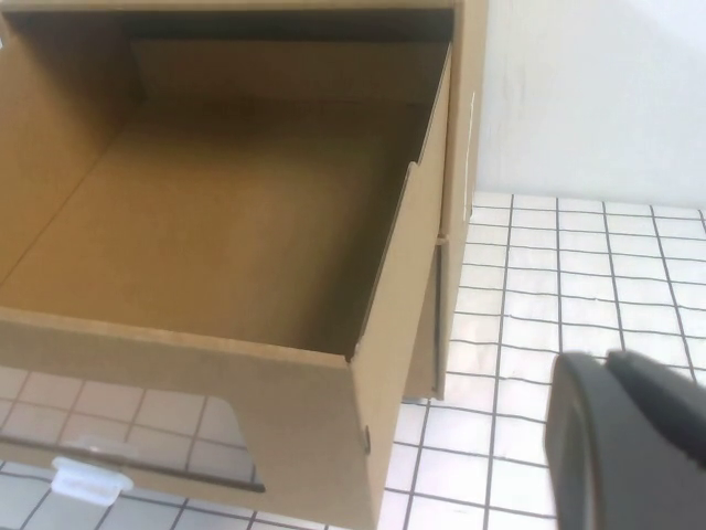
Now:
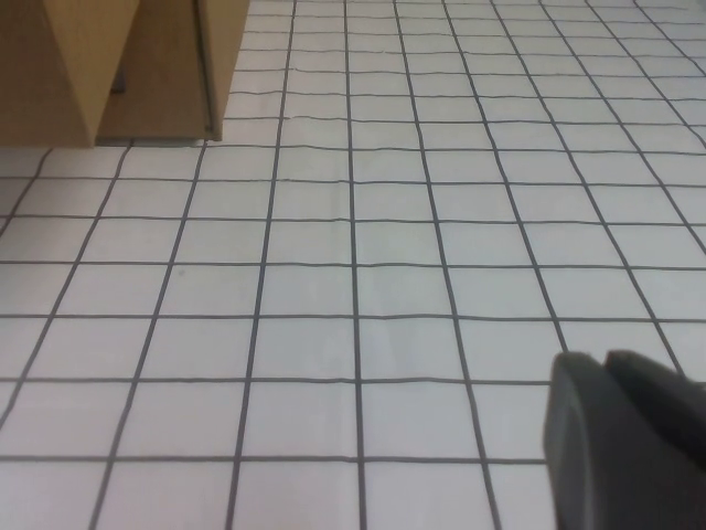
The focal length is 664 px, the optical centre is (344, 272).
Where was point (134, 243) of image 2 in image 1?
hidden
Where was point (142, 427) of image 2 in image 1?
out of view
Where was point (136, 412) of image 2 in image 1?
out of view
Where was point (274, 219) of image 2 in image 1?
[491, 506]
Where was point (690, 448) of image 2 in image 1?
on the gripper
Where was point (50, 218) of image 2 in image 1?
hidden
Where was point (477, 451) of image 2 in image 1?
out of view
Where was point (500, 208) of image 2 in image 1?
out of view
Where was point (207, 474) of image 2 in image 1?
out of view
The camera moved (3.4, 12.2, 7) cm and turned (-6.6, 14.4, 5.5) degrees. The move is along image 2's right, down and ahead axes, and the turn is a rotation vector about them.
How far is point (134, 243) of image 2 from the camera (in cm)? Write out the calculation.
Same point in image 1: hidden, so can't triangulate
Depth ≈ 35.7 cm
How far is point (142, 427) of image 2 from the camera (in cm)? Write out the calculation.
Same point in image 1: out of view, so can't triangulate
Depth ≈ 26.8 cm
